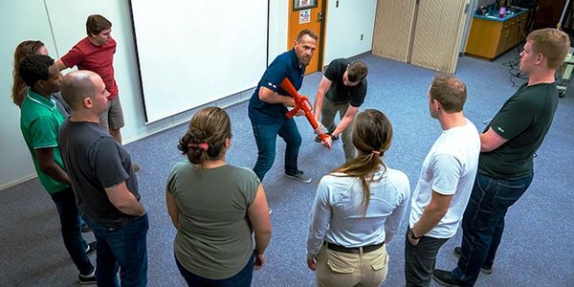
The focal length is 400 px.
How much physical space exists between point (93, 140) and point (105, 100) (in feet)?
0.64

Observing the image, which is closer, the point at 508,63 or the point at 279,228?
the point at 279,228

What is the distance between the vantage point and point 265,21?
4.61 metres

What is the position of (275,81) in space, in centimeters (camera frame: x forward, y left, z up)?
(256, 7, 40)

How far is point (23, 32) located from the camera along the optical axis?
2867mm

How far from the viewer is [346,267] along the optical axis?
1.57 m

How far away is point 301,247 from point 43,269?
5.29 ft

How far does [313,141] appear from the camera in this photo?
4082mm

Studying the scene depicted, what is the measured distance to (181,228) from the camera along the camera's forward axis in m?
1.54

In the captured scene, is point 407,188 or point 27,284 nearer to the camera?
point 407,188

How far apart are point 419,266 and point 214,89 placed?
306 centimetres

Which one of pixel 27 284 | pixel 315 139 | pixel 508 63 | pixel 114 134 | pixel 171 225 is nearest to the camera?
pixel 27 284

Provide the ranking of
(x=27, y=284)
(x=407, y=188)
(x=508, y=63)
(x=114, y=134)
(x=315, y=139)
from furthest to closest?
(x=508, y=63), (x=315, y=139), (x=114, y=134), (x=27, y=284), (x=407, y=188)

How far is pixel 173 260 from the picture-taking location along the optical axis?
252 centimetres

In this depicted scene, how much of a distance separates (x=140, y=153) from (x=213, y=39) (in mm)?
1386

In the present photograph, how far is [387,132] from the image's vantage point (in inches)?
55.5

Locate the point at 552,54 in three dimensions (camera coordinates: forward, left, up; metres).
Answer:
(1.74, -1.17, 0.39)

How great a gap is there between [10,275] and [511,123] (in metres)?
2.89

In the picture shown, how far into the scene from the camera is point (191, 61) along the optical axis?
3.97m

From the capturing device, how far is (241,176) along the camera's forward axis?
138 centimetres

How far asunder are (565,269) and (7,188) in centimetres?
409

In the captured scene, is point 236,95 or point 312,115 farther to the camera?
point 236,95

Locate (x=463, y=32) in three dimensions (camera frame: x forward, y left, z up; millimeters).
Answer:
(6305, -2808, 1773)
